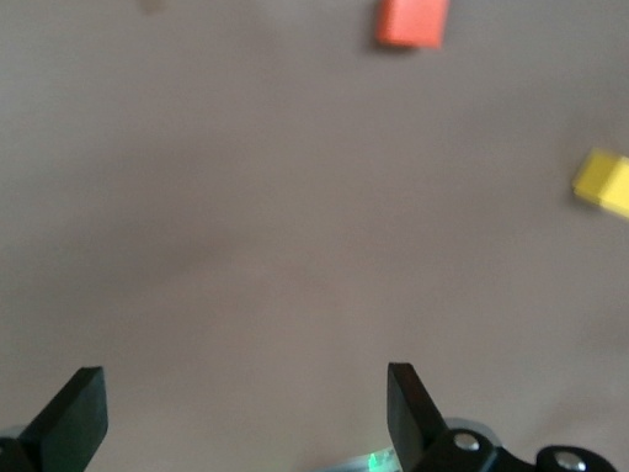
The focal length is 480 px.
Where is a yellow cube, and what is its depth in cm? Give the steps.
Pixel: (613, 181)
Opposite edges: (605, 209), (627, 158)
Span in pixels = sqrt((627 - 605)^2 + (209 - 158)^2) = 56 px
Real span ≈ 5.8 cm
Depth = focal length * real span / span in pixels = 480 * 5.8 / 56 = 49.7 cm
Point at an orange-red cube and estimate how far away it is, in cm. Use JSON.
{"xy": [414, 11], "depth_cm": 44.2}
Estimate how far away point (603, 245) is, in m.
0.578
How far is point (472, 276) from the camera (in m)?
0.582
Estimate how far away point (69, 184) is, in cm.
52.4
